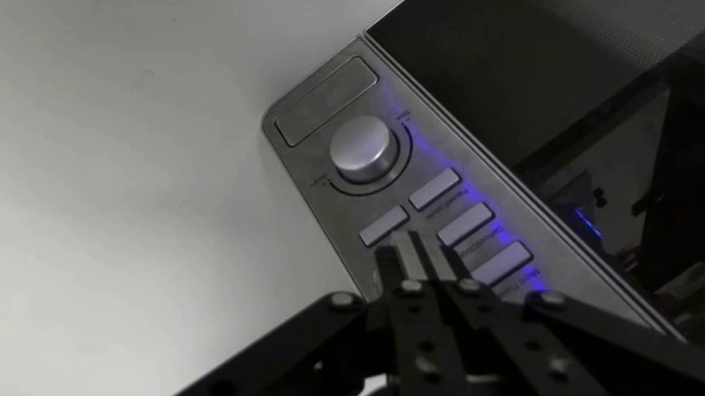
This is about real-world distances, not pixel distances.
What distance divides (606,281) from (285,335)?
0.120 metres

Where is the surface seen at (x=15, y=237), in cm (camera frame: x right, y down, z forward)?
(-19.8, 2.3, 27.1)

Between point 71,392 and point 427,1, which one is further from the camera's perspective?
point 71,392

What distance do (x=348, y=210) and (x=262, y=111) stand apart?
10.4cm

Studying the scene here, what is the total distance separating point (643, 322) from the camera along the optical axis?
16.1cm

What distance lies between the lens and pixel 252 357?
0.098 metres

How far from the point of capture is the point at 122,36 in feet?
0.739

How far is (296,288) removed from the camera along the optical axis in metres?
0.451

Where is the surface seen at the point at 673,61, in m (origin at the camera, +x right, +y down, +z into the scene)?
(0.126, -0.054, 0.202)

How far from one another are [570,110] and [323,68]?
0.437 ft

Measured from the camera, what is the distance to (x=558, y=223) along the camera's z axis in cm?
18.7

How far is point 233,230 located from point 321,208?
144 mm

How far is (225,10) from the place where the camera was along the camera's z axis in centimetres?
24.0

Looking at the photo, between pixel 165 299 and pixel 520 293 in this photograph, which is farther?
pixel 165 299

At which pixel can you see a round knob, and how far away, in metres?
[362,148], 0.226 metres

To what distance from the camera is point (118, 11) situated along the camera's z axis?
0.217 m

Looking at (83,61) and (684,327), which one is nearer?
(684,327)

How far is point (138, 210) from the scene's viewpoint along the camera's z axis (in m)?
0.301
